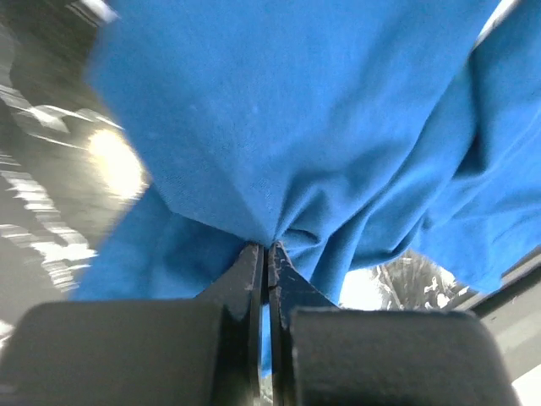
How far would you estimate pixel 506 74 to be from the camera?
15.0 centimetres

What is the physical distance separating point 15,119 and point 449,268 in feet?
0.855

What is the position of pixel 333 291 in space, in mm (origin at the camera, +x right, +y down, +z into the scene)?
(33, 46, 177)

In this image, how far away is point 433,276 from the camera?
24.3 cm

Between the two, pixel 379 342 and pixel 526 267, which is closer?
pixel 379 342

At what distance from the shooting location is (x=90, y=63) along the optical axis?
0.135 metres

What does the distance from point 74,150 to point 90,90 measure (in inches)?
1.10

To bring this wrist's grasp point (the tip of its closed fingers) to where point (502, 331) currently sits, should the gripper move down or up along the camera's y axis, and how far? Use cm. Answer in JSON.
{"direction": "down", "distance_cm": 9.4}

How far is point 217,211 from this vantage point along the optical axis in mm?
147

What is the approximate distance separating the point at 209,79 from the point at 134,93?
0.030m

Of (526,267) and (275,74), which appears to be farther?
(526,267)

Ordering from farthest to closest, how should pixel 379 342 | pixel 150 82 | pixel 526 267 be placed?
pixel 526 267
pixel 150 82
pixel 379 342

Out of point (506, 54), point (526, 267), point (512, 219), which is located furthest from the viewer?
point (526, 267)

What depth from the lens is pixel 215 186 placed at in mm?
143

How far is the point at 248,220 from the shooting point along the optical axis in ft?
0.475

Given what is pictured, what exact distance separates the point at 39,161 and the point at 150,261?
66mm

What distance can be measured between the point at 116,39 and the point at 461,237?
8.89 inches

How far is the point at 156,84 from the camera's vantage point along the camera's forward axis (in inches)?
5.00

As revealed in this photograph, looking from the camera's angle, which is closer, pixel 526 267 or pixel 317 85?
pixel 317 85

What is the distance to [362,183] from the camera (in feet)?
0.508

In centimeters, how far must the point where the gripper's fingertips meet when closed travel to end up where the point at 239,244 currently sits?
1.3

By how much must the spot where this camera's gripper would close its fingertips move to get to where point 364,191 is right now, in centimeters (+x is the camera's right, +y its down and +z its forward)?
(4.6, -2.6, 0.6)

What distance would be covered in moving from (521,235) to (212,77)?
0.244 meters

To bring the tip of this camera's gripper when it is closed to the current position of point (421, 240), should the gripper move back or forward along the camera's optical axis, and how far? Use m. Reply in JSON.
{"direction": "forward", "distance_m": 0.064}

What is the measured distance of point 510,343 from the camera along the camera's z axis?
306 mm

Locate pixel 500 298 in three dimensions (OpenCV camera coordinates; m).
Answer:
(0.197, 0.079, 0.280)

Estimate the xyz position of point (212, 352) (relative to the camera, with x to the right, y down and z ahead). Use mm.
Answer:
(-6, 14, 32)
